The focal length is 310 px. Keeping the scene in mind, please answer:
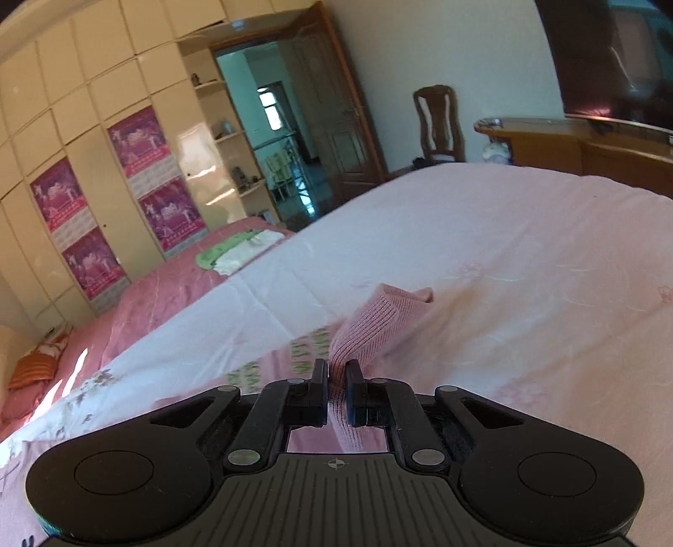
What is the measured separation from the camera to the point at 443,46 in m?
1.463

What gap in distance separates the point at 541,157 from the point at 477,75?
0.778 metres

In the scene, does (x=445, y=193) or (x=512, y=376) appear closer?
(x=512, y=376)

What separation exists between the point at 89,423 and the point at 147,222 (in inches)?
85.68

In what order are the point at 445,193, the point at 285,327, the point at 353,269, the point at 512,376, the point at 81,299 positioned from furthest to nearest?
1. the point at 81,299
2. the point at 445,193
3. the point at 353,269
4. the point at 285,327
5. the point at 512,376

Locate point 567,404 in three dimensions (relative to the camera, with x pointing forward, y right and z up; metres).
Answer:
(0.166, 0.158, -0.078)

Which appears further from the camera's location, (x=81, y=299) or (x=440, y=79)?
(x=81, y=299)

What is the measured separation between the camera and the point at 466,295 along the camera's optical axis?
0.291 metres

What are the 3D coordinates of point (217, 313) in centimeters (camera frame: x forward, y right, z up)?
(42.1, -17.1, -3.1)

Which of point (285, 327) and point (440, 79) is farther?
point (440, 79)

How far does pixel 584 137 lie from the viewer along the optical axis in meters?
0.898

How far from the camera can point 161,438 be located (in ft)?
0.190

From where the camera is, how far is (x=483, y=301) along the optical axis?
27.5 centimetres

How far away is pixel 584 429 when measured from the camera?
0.146 meters

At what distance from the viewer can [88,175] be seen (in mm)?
1653

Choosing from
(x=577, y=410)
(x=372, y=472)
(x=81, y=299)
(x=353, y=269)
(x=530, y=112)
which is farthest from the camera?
(x=81, y=299)

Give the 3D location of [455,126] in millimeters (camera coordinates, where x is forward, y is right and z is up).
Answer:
(1809, 778, 1108)

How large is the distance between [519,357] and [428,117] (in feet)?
7.334

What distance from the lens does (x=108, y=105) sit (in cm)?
153.6

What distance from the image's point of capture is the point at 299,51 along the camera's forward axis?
2.358m

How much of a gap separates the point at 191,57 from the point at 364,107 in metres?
1.626

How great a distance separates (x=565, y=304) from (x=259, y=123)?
4880 millimetres

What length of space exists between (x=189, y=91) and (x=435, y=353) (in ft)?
8.413
